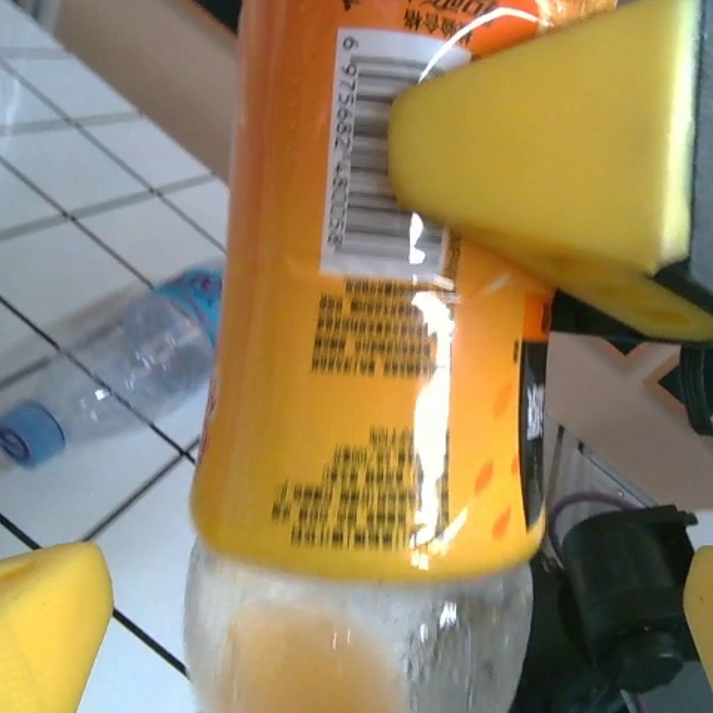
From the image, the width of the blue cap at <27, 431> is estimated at 0.030m.
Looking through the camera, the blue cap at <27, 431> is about 0.278m away.
